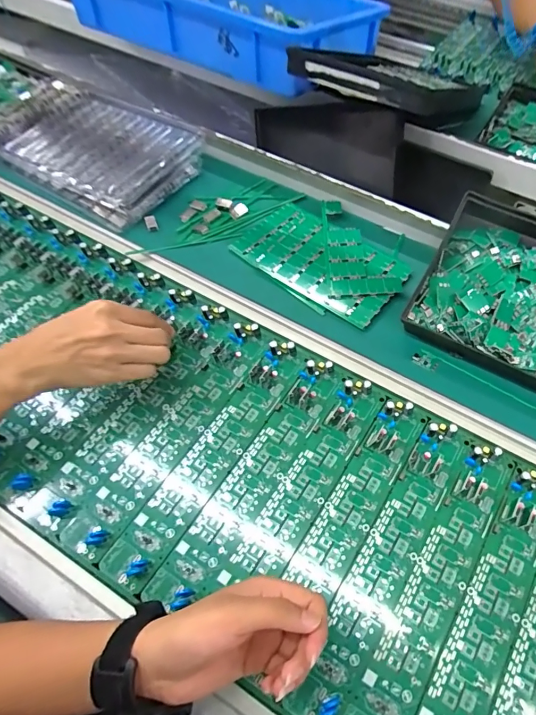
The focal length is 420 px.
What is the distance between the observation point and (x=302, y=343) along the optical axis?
47.4 cm

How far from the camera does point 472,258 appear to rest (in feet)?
1.436

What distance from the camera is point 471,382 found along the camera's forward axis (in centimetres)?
41.1

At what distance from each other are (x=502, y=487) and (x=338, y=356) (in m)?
0.215

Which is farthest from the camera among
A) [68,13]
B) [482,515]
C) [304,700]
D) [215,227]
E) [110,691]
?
[68,13]

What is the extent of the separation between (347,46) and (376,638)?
30.19 inches

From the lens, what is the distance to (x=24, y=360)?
40.8 cm

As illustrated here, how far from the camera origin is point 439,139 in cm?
56.9

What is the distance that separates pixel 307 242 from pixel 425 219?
0.148 m

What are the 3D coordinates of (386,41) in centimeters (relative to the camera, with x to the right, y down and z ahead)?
(29.9, -74.3, 102.1)

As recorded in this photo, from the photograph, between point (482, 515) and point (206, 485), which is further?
point (206, 485)

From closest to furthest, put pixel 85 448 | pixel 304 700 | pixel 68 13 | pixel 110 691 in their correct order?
pixel 110 691, pixel 304 700, pixel 85 448, pixel 68 13

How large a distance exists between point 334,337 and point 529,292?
0.216 metres

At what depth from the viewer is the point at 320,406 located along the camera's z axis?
1.427 feet

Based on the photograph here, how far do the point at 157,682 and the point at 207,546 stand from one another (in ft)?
0.399

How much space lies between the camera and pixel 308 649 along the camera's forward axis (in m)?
0.245

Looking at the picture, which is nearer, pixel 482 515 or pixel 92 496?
pixel 482 515

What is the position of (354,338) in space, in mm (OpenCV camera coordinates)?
(104, -20, 463)

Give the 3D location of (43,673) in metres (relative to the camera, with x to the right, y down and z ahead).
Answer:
(-0.147, 0.218, 0.303)

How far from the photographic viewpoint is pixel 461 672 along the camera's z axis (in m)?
0.287

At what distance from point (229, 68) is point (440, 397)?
56.5 cm

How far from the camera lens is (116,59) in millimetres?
930

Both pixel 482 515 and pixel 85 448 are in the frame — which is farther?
pixel 85 448
